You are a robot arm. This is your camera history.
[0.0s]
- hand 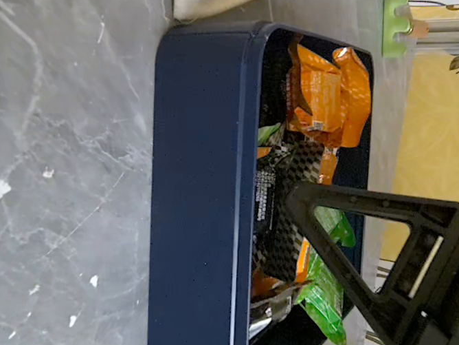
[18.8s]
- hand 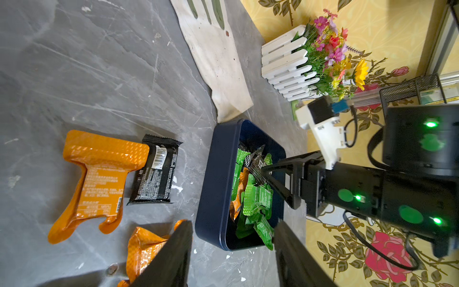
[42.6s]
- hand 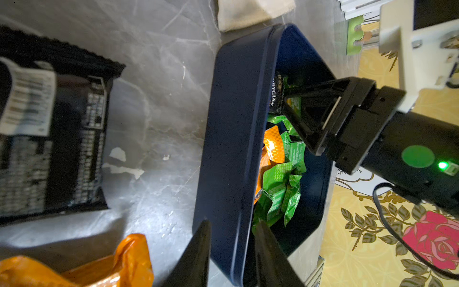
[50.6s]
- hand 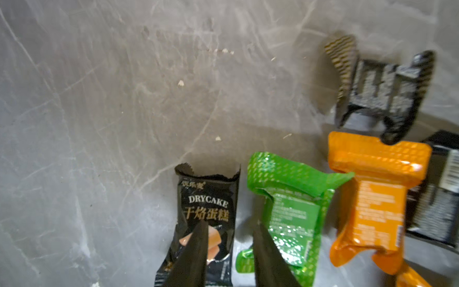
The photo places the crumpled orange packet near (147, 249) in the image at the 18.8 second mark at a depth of 175 millimeters.
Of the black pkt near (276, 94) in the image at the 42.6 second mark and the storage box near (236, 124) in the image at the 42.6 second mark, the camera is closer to the storage box.
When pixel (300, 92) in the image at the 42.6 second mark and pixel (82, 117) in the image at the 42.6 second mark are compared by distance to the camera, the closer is pixel (82, 117) in the image at the 42.6 second mark.
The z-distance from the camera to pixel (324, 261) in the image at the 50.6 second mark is 141 millimeters.
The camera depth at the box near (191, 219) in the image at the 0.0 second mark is 228 millimeters.
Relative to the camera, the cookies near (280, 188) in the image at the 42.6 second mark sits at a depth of 196 millimeters.
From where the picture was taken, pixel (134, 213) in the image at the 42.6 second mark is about 112 millimeters away.
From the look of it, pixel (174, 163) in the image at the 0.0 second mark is 231 millimeters from the camera.
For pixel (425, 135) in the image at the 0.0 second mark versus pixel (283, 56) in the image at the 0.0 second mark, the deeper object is pixel (425, 135) in the image at the 0.0 second mark.
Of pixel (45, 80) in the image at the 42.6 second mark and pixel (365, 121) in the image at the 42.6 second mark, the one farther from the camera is pixel (365, 121) in the image at the 42.6 second mark.
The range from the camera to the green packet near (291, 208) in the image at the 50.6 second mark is 122 millimeters.
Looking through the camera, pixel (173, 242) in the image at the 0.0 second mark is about 236 millimeters away.
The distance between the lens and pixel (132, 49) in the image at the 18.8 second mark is 197 millimeters.
